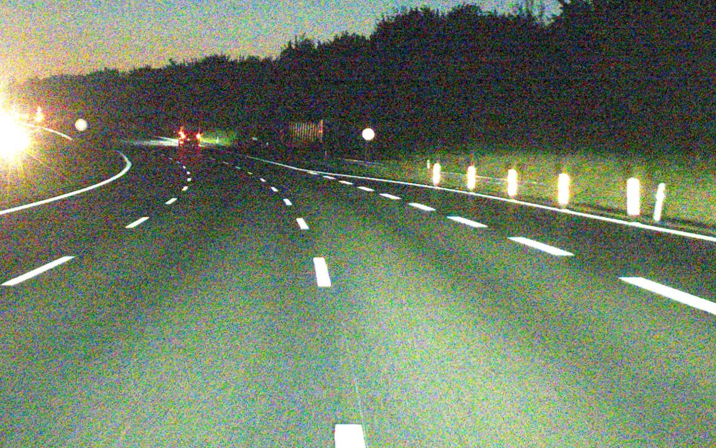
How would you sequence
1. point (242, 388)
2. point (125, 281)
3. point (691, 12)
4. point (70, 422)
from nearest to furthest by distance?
point (70, 422), point (242, 388), point (125, 281), point (691, 12)

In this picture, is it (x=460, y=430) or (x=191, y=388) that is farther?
(x=191, y=388)

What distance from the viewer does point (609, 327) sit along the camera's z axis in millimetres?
17254

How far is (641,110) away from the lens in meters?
67.7

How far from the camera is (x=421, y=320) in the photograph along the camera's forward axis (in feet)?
58.6

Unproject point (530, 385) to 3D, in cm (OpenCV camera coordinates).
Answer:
(117, 109, 1285)

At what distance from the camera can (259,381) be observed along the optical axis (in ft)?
43.3

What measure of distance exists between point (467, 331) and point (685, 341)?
77.8 inches

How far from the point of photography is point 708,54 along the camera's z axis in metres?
62.0

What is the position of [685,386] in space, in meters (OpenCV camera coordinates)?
(2.22, 1.09, 12.77)

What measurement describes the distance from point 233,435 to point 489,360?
4400 millimetres

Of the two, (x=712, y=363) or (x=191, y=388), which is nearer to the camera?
(x=191, y=388)

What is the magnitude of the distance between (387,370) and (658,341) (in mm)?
3165

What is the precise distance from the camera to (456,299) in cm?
2037

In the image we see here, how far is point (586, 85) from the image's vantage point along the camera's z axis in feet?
228

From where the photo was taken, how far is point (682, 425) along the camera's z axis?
11.0 metres

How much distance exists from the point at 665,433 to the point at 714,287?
12.0 m

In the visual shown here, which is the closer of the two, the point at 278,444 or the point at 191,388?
the point at 278,444

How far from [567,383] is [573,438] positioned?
2.61 m

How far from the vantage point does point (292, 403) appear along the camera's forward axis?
39.2 feet

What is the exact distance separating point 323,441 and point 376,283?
41.8 feet

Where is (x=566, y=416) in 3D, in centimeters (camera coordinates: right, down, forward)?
(125, 115, 1134)

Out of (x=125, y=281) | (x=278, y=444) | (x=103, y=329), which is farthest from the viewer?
(x=125, y=281)
